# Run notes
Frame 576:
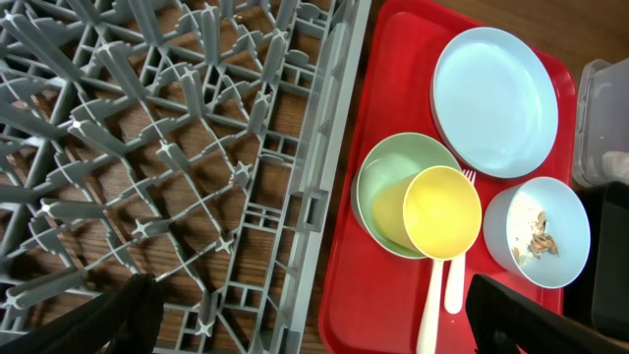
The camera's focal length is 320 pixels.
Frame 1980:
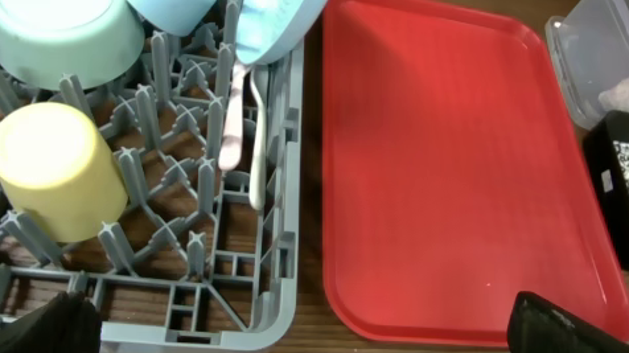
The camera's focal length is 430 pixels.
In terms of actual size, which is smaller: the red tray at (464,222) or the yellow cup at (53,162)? the yellow cup
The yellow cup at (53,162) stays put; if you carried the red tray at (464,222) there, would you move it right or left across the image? left
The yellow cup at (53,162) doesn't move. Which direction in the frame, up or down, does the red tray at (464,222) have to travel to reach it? up
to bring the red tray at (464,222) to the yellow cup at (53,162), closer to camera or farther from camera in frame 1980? closer
